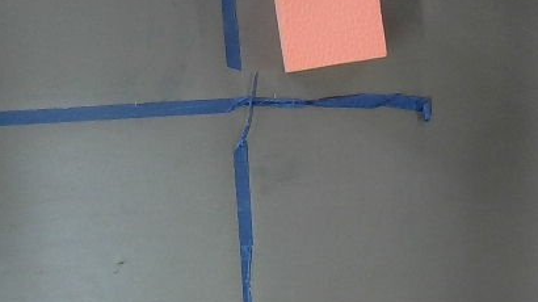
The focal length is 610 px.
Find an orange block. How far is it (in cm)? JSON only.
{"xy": [327, 4], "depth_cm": 34.9}
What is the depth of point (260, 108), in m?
0.423
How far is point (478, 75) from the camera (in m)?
0.420
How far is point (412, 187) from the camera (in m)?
0.438
